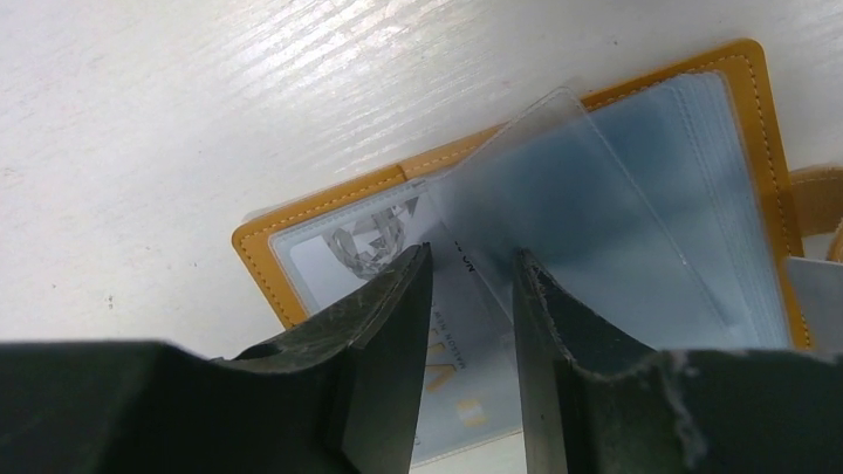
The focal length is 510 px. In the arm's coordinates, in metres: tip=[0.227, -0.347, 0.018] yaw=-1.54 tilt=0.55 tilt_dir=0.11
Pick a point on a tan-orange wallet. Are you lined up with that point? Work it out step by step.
Tan-orange wallet: pixel (815, 198)
Spot straight below the gripper: (474, 251)
Offset right in the image ≈ 0.098 m
Offset up in the image ≈ 0.017 m
Image right, in the arm's axes = (cos(yaw), sin(yaw)) = (cos(-1.54), sin(-1.54)) = (0.031, -1.000)
Image up, in the arm's axes = (-sin(yaw), cos(yaw)) = (1.000, 0.031)
Move = offset right * image right + offset up * image up = 0.098 * (0.031, -1.000) + 0.017 * (1.000, 0.031) = (0.020, -0.097) m
New position = tip + move = (0.227, -0.347) + (0.020, -0.097) = (0.247, -0.444) m
Length of the move = sqrt(0.020^2 + (-0.097)^2) = 0.099 m
Lined up (within 0.02 m)? 0.099 >= 0.02, so no
